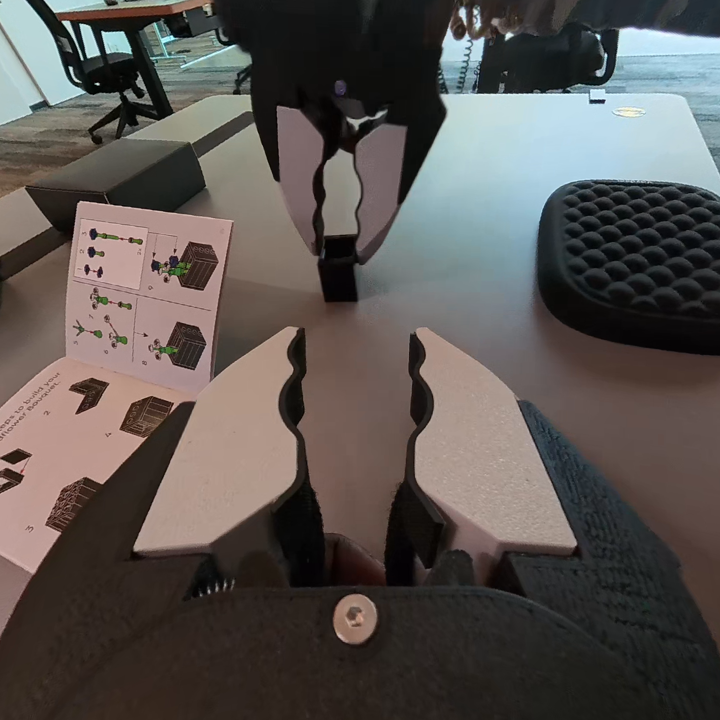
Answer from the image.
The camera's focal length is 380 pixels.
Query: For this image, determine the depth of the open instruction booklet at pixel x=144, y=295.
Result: 223mm.
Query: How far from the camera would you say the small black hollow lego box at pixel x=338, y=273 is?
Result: 253mm.
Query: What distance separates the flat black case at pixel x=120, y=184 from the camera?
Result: 332mm.
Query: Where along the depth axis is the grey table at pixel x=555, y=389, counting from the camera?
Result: 203mm.
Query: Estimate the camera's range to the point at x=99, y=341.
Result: 241mm.
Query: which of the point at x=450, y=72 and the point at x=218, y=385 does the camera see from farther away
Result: The point at x=450, y=72.
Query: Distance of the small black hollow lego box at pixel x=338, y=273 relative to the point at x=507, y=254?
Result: 134mm.
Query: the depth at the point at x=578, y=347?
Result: 221mm.
